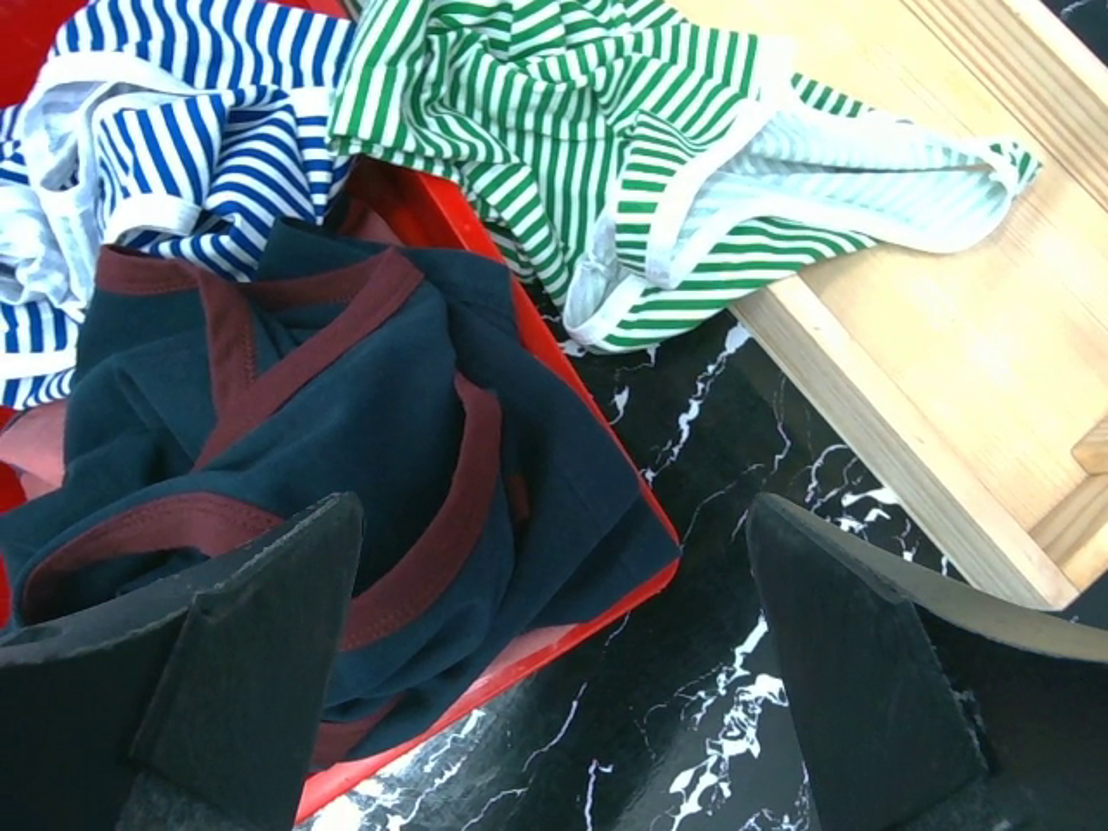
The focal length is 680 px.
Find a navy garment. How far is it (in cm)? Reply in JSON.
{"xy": [367, 371], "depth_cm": 22.0}
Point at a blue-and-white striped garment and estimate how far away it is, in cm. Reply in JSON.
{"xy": [205, 148], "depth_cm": 26.9}
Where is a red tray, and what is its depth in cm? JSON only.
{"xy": [425, 208], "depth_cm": 32.7}
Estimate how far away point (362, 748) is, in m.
0.256
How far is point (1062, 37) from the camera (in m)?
0.377
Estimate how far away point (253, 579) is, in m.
0.098
